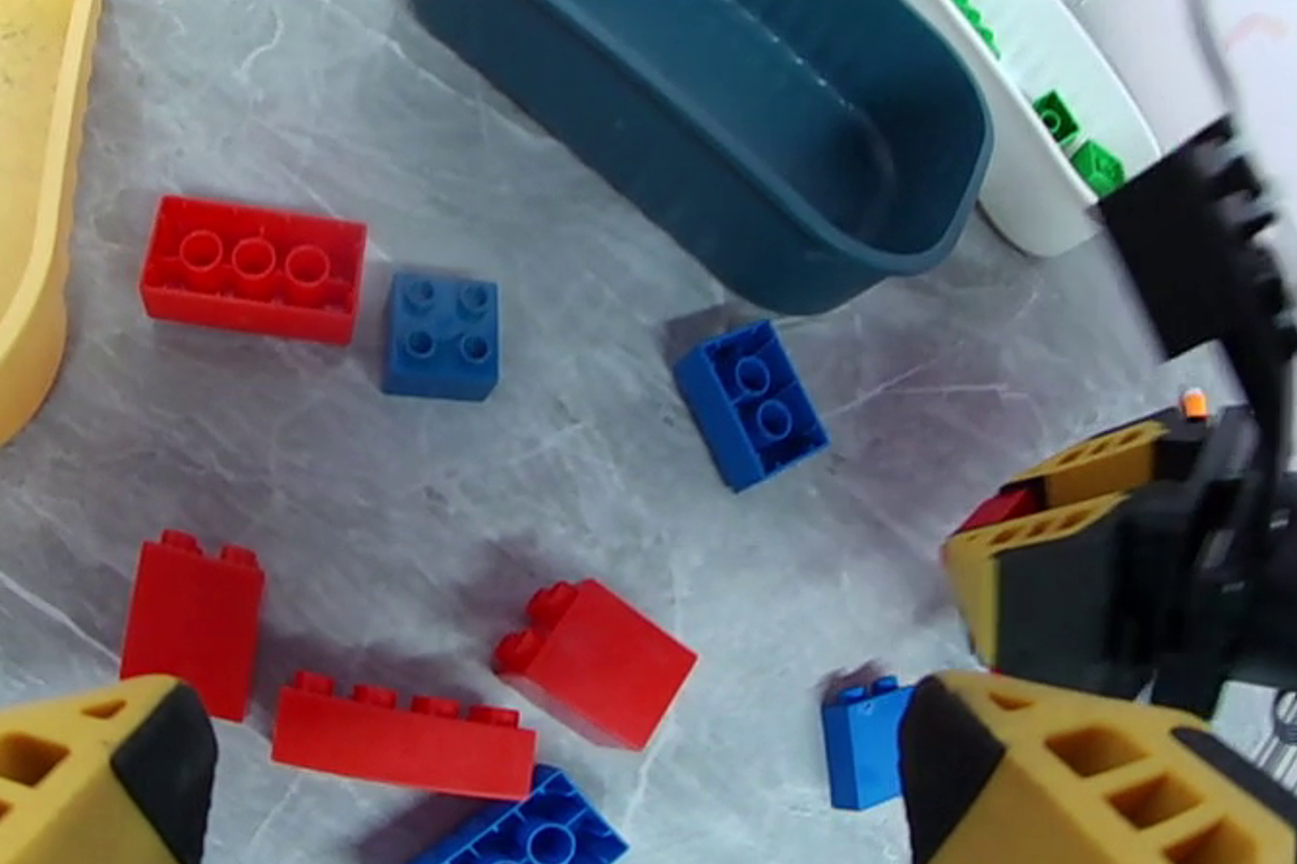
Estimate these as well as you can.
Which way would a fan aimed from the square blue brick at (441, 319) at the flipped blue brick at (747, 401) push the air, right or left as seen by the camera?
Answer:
right
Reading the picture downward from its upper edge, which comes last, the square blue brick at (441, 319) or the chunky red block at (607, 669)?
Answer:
the chunky red block
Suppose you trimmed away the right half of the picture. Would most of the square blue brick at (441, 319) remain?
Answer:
yes
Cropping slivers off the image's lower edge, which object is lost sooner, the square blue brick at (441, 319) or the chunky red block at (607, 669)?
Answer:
the chunky red block
